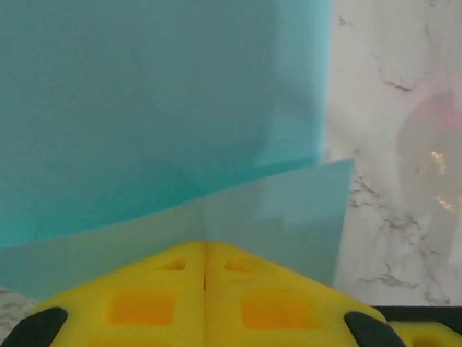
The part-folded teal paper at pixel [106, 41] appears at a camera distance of 0.083 metres.
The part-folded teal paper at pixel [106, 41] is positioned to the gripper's left.
